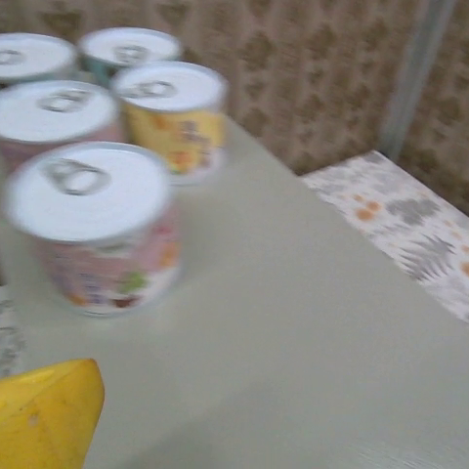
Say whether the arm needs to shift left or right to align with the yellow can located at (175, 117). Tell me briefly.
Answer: Left, as far as I can tell.
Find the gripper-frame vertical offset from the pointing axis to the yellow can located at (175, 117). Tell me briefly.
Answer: About 3.2 centimeters up.
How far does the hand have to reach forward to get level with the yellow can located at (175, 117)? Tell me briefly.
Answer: 18.8 centimeters.
